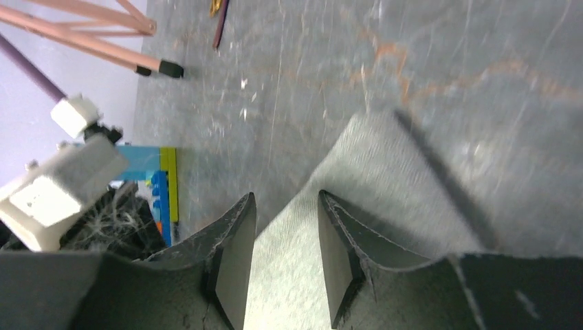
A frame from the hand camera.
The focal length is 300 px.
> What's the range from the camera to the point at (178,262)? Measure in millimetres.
67 millimetres
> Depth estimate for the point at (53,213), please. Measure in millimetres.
150 millimetres
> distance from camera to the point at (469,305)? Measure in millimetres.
31 millimetres
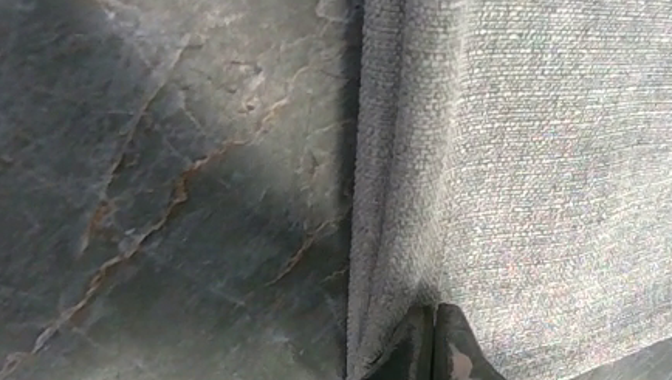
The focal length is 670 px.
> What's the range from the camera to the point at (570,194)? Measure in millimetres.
149 millimetres
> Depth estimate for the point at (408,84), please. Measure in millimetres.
115 millimetres
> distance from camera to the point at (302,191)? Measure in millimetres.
121 millimetres
